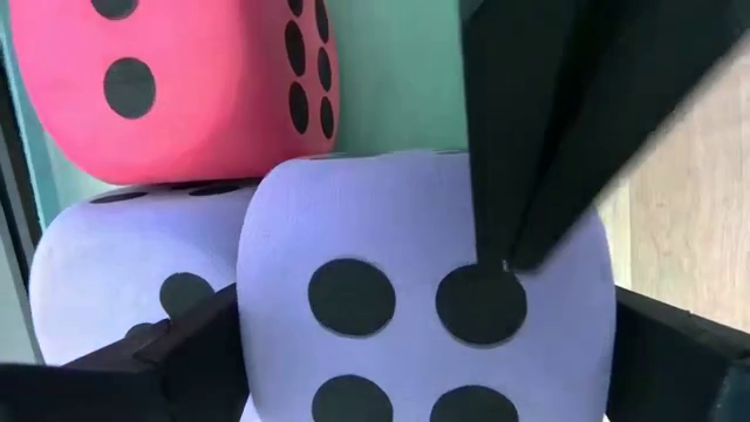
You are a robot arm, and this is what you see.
the purple die at (421, 293) from gripper fingertips: 1.4 inches
